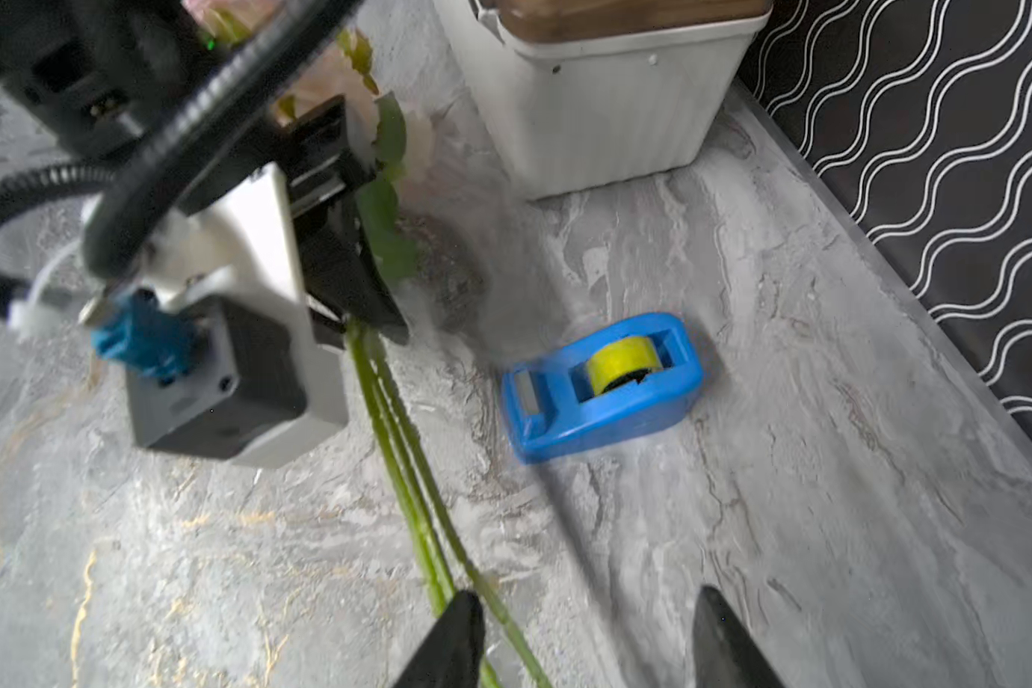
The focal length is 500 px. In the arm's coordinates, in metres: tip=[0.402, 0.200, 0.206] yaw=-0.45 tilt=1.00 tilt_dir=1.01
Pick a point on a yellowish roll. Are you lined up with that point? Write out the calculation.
Yellowish roll: pixel (627, 360)
Going straight down, the gripper lands at: (523, 637)
Error right in the image ≈ 0.044 m
Error up in the image ≈ 0.126 m
Image right, in the arm's axes = (cos(yaw), sin(yaw)) = (cos(-0.45), sin(-0.45)) = (0.900, -0.435)
Image up, in the arm's axes = (-sin(yaw), cos(yaw)) = (0.435, 0.900)
Move = error right × image right + error up × image up = 0.044 × (0.900, -0.435) + 0.126 × (0.435, 0.900) = (0.094, 0.094) m
Target = tip + move = (0.402, 0.200) + (0.094, 0.094) = (0.496, 0.294) m
Distance to move = √(0.094² + 0.094²) = 0.133 m
Lined up (within 0.02 m)? 0.133 ≥ 0.02, so no
